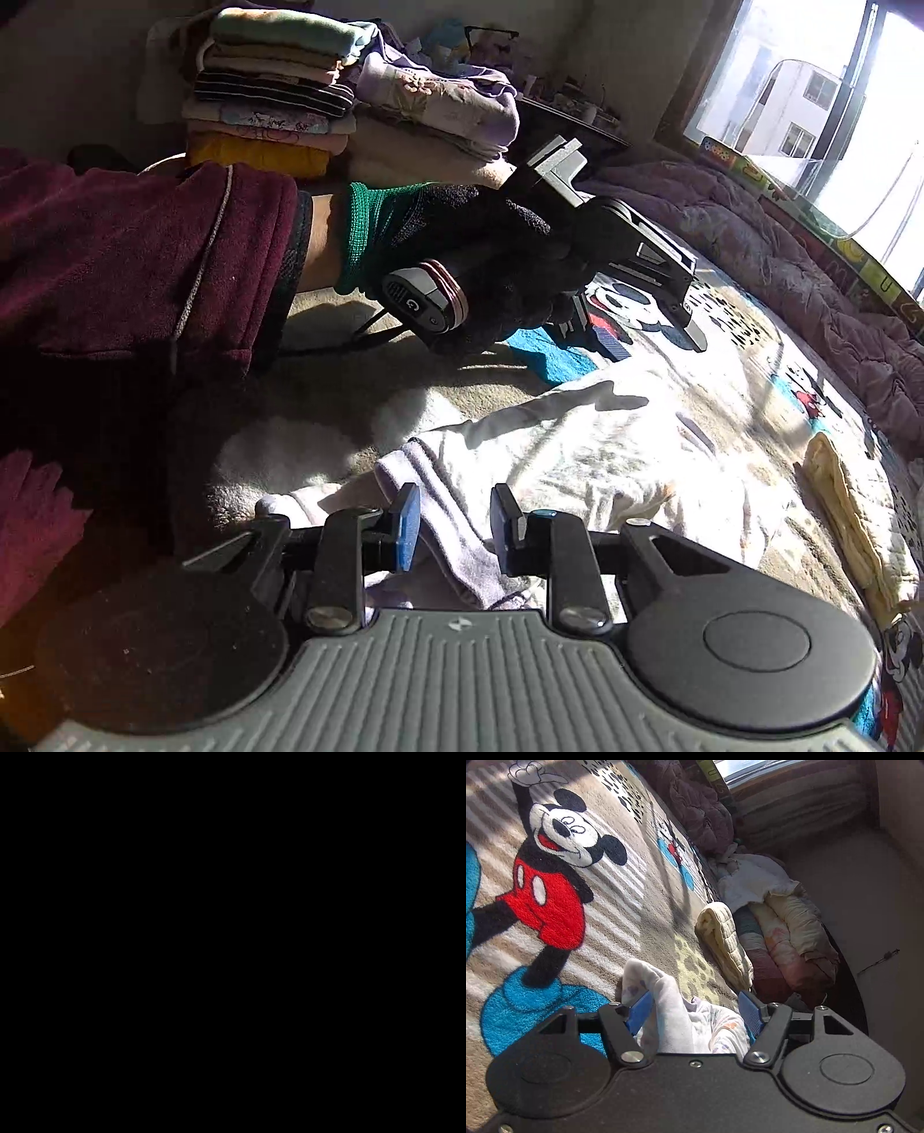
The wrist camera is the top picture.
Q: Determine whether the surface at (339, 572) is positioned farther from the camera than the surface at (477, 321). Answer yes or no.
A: no
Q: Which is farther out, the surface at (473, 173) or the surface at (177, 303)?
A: When the surface at (473, 173) and the surface at (177, 303) are compared by camera distance, the farther is the surface at (473, 173).
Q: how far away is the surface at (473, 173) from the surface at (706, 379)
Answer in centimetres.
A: The actual distance between the surface at (706, 379) and the surface at (473, 173) is close to 41.4 centimeters.
